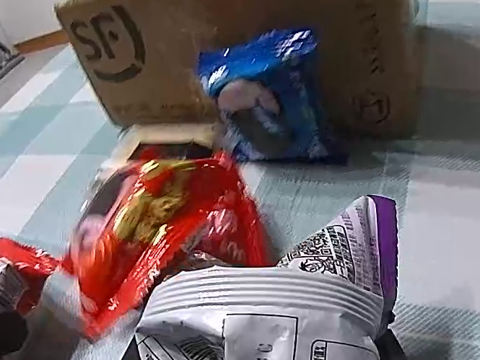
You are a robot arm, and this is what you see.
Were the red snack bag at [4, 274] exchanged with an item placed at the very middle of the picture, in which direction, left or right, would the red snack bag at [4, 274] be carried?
Right.
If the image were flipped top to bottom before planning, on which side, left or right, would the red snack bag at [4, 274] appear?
Left.
